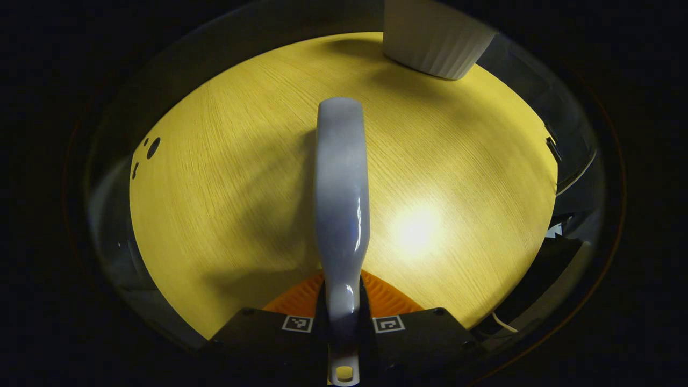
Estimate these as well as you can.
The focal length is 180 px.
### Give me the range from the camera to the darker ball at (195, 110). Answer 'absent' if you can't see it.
absent

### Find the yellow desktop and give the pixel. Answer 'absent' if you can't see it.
(226, 188)

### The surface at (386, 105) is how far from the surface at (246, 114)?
7.8 inches

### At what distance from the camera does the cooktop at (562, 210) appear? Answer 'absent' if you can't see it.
absent

